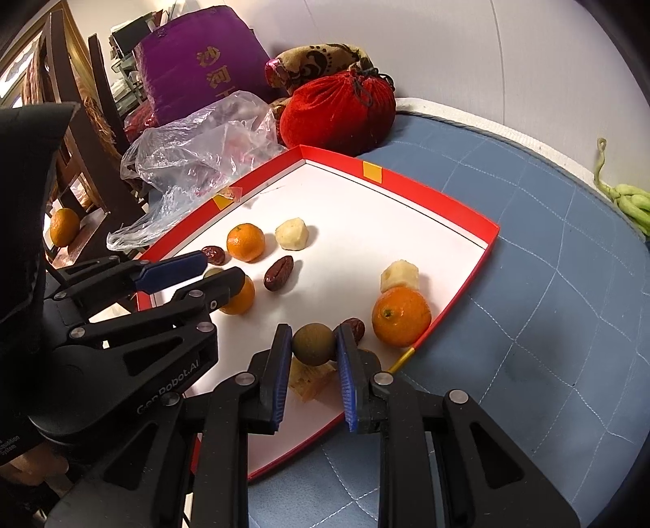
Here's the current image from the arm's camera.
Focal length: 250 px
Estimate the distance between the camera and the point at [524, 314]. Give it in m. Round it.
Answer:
0.13
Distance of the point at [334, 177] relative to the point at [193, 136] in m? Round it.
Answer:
0.24
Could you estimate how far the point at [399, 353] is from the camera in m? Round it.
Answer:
0.14
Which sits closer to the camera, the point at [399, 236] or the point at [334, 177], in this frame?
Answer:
point at [399, 236]
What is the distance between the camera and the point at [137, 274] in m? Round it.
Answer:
0.13
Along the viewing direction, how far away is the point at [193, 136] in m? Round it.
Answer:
0.32
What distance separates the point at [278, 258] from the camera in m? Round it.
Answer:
0.22
